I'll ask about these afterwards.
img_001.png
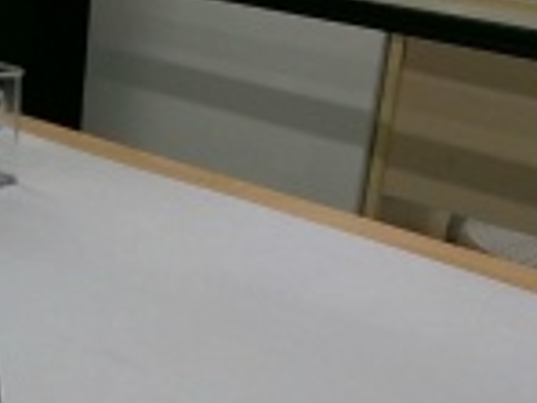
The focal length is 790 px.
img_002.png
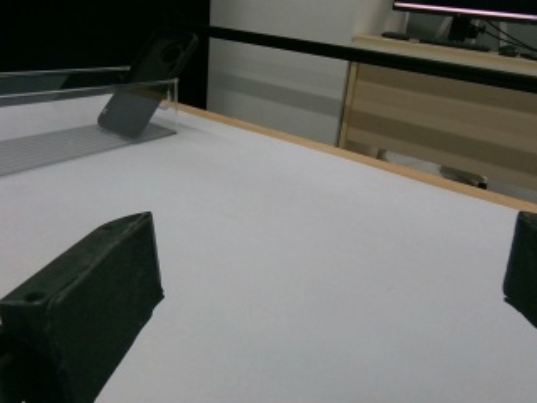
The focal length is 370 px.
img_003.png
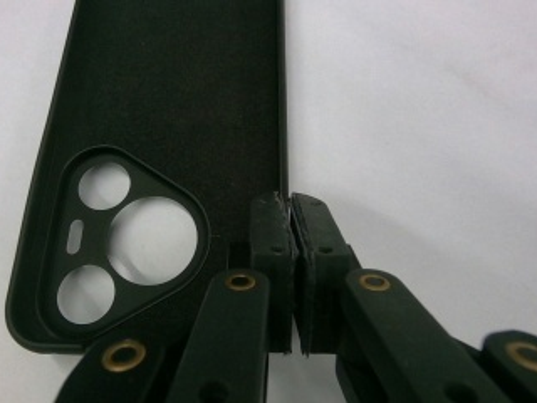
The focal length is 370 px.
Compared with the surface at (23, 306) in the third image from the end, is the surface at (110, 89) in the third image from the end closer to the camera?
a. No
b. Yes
a.
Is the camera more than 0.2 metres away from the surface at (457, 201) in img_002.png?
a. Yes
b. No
a.
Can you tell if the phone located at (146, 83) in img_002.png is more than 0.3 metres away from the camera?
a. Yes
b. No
a.
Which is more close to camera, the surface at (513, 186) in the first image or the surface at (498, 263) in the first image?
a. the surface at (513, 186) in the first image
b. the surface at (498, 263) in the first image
b.
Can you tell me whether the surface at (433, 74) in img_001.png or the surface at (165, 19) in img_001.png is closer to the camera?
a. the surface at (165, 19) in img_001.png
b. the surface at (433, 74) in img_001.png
b.
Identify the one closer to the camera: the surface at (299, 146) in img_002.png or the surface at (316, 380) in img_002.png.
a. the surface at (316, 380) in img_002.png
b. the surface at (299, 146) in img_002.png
a.
